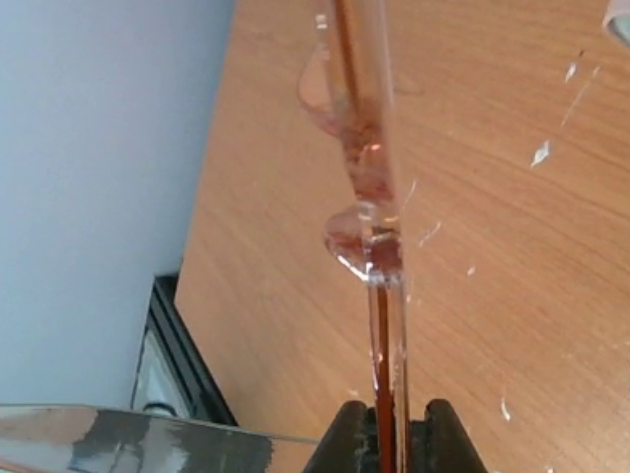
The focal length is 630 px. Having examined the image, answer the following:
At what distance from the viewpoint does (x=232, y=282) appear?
0.58 metres

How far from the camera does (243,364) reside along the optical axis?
1.819 ft

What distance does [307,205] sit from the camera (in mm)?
464

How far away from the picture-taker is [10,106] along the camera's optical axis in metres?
0.64

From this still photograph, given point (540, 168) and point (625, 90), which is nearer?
point (625, 90)

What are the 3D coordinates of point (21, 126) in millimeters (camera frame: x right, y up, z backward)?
(-287, 109, -647)

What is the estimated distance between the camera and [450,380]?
0.32 metres

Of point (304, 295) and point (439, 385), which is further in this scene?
point (304, 295)

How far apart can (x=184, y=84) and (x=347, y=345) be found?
0.40 metres

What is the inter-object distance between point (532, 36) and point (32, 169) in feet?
1.81

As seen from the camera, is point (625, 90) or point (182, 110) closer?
point (625, 90)

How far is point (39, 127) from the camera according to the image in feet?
2.15

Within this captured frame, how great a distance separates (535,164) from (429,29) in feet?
0.38

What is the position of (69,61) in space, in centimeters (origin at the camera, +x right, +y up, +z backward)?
(-24.0, 17.2, -63.9)

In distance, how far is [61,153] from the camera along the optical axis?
676mm

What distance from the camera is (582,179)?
25.4cm

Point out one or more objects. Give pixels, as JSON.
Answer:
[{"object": "edge-on sunglasses", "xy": [352, 68]}]

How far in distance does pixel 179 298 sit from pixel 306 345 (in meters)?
0.29
